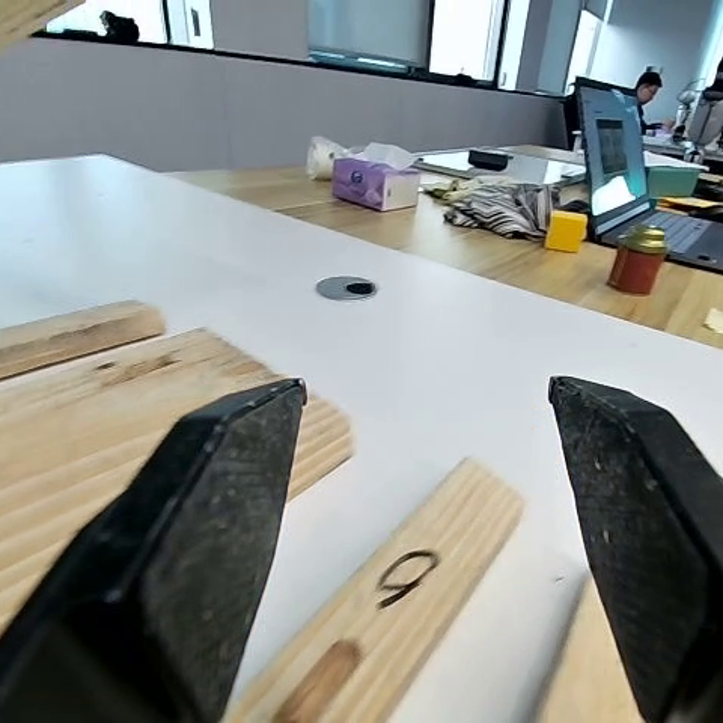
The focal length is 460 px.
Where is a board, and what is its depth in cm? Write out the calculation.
Location: (348, 666)
Opposite edges: (346, 582), (425, 658)
Span in pixels = √((425 − 346)² + (658 − 582)²) = 110 px
Real span ≈ 3.6 cm
Distance from the camera = focal length × real span / span in pixels = 460 × 3.6 / 110 = 15.1 cm
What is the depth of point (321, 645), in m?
0.141
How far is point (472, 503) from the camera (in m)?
0.194
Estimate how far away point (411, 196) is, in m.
0.820
